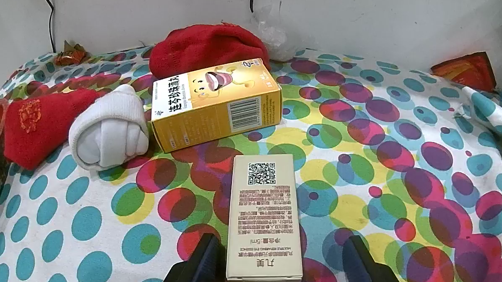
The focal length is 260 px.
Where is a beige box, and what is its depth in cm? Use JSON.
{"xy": [264, 260], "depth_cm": 9.1}
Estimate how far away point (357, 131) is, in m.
0.18
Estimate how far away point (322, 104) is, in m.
0.20
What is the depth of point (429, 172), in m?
0.15
